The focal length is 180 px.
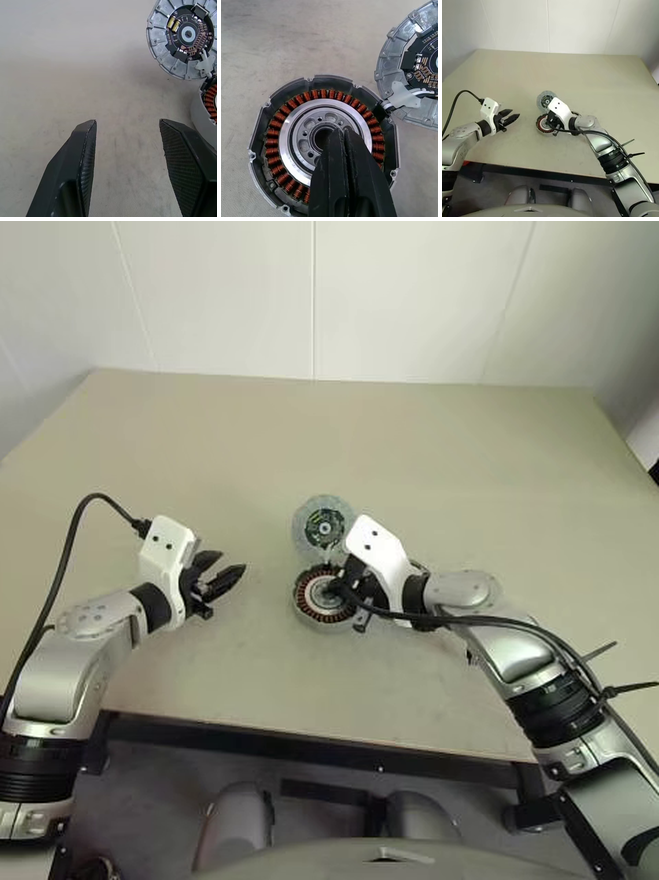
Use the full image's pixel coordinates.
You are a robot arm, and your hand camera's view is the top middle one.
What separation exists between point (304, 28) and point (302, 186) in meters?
0.151

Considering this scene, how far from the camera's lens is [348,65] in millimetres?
166

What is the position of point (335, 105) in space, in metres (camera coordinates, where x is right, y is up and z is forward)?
(0.004, 0.002, 0.119)

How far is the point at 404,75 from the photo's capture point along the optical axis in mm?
117

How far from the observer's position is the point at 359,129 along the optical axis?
4.44 inches

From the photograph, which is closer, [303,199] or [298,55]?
[303,199]

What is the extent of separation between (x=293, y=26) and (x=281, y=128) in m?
0.120

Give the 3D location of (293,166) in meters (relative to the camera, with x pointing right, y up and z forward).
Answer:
(-0.020, -0.033, 0.100)

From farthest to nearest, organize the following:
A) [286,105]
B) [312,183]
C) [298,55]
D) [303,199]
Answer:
[298,55]
[286,105]
[303,199]
[312,183]

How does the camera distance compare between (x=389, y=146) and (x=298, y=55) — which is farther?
(x=298, y=55)

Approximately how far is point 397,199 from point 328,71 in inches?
4.39

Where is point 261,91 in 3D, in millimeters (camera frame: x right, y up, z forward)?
(-55, 14, 144)

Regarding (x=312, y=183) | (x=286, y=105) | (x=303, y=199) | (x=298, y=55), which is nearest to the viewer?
(x=312, y=183)

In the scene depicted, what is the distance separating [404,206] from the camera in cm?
11.6

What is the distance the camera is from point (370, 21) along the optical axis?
198mm

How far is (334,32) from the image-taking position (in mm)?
184

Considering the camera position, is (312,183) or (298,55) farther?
(298,55)

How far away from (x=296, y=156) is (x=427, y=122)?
76 millimetres

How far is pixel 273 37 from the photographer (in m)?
0.172

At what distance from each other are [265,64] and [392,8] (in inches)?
6.44

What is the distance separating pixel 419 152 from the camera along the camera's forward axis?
13.4 centimetres

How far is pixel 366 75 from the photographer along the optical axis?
0.163m
